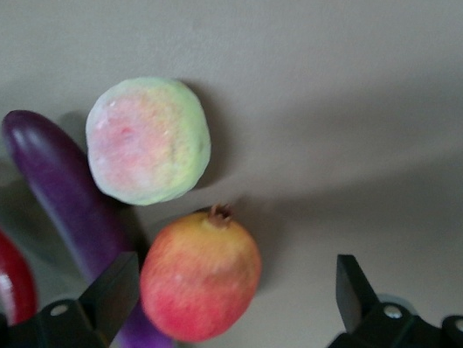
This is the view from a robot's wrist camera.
To tow the red fruit at (201,269) over to the eggplant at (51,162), which way should the robot drag it, left or right?
Answer:
Left
A tray lid slides in from the camera's right side. Which is hidden first: the red fruit at (201,269) or the eggplant?
Answer:
The red fruit
